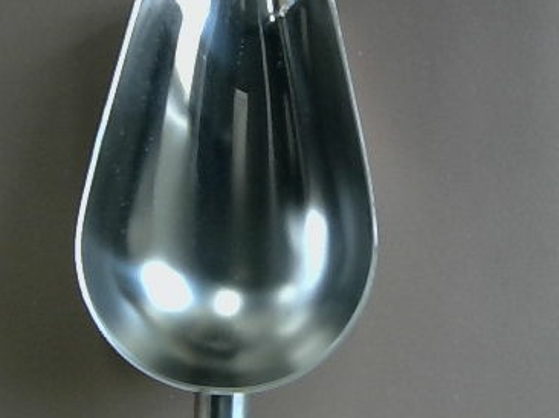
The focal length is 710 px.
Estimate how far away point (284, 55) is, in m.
0.25
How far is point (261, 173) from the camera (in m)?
0.24
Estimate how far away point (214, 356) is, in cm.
22.6
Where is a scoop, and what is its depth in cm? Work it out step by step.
Position in the image: (226, 234)
Edges: (77, 250), (374, 250)
Apparent size = 374 - 77 = 297 px
Actual size ≈ 9.5 cm
Distance = focal length * actual size / apparent size = 710 * 9.5 / 297 = 22.7 cm
